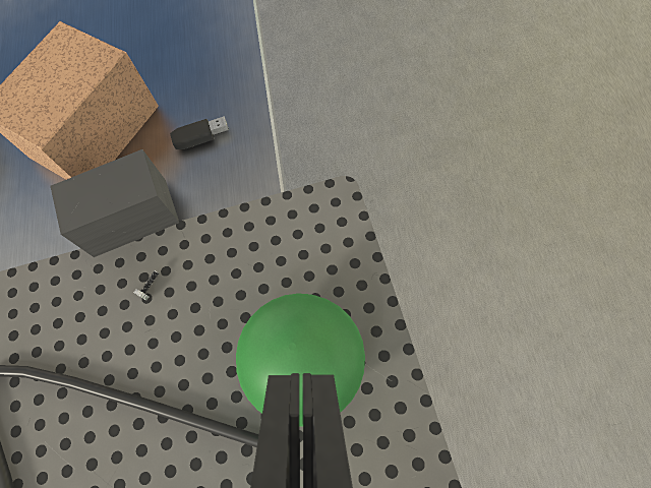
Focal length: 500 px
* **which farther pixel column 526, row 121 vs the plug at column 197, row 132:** pixel column 526, row 121
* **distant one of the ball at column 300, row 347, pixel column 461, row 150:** pixel column 461, row 150
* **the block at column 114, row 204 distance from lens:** 12 in
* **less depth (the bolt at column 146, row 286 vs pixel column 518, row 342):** the bolt at column 146, row 286
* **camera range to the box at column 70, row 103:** 12 in
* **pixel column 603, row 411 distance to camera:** 40 in
